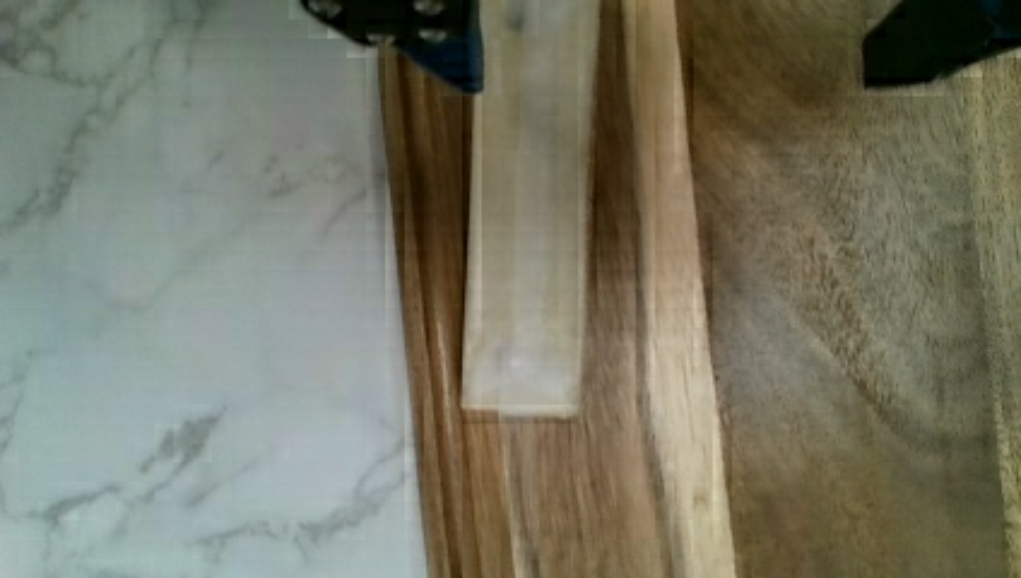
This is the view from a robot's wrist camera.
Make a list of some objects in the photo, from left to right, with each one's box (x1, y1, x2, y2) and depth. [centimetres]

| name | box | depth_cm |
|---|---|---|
| wooden cutting board | [383, 0, 1021, 578] | 21.0 |
| translucent white plastic strip | [462, 0, 600, 417] | 22.3 |

